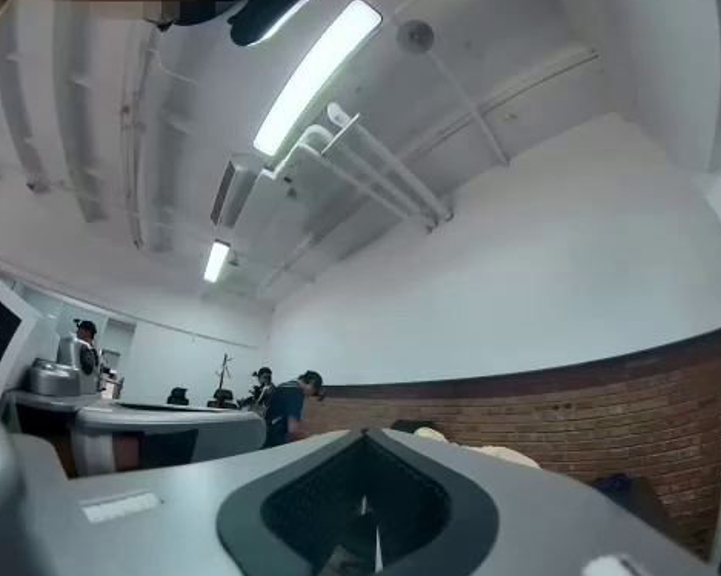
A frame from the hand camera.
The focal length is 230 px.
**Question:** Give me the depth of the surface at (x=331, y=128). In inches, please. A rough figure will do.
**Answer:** 63in from the camera.

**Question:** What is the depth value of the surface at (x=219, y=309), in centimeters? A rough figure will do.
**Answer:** Its depth is about 393cm.

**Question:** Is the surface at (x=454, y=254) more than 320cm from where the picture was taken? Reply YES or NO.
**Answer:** NO.

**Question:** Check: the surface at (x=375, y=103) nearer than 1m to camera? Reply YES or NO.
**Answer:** NO.

